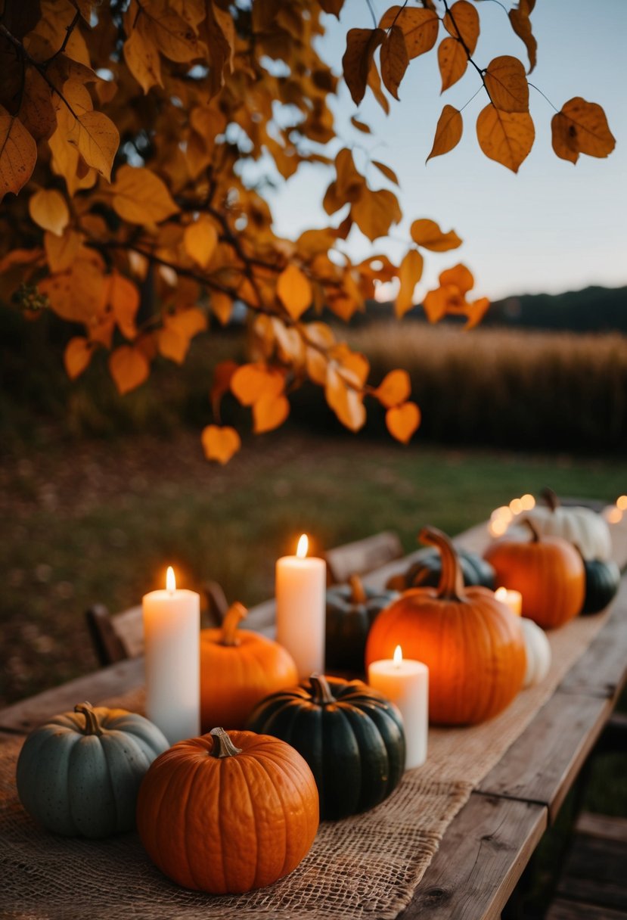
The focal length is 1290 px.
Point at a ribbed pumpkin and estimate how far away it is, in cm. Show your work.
Location: (454, 641)
Edge pixels: (421, 531), (498, 711)
Size in pixels = sqrt((498 - 421)^2 + (711 - 531)^2) = 196 px
Physical size: about 24.6 cm
Depth = focal length * physical size / size in pixels = 1290 * 24.6 / 196 = 161.9 cm
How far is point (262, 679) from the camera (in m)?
1.526
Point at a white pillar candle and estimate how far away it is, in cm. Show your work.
Location: (173, 659)
Edge pixels: (169, 569), (173, 744)
Size in pixels = sqrt((173 - 169)^2 + (744 - 569)^2) = 175 px
Physical size: about 19.7 cm
Depth = focal length * physical size / size in pixels = 1290 * 19.7 / 175 = 145.2 cm
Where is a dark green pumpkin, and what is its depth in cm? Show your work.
Location: (338, 739)
Edge pixels: (280, 691), (392, 788)
Size in pixels = sqrt((392 - 280)^2 + (788 - 691)^2) = 148 px
Physical size: about 15.8 cm
Depth = focal length * physical size / size in pixels = 1290 * 15.8 / 148 = 137.7 cm
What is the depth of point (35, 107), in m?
1.150
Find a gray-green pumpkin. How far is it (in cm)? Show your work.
Location: (86, 769)
Edge pixels: (28, 812), (150, 723)
Size in pixels = sqrt((150 - 28)^2 + (812 - 723)^2) = 151 px
Physical size: about 15.5 cm
Depth = focal length * physical size / size in pixels = 1290 * 15.5 / 151 = 132.4 cm
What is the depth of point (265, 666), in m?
1.537
